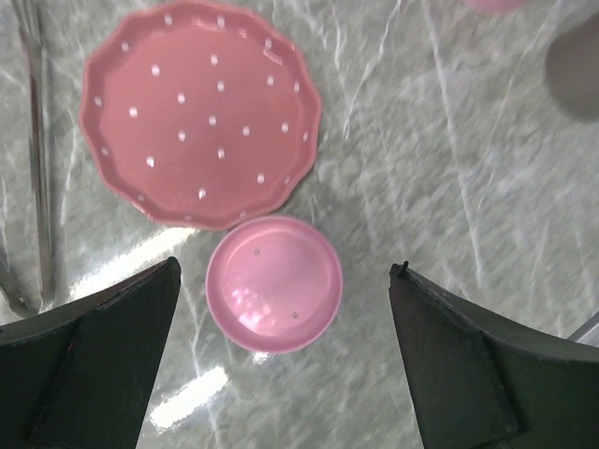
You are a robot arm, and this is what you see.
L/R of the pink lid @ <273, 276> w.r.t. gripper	left
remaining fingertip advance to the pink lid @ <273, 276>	9.0 cm
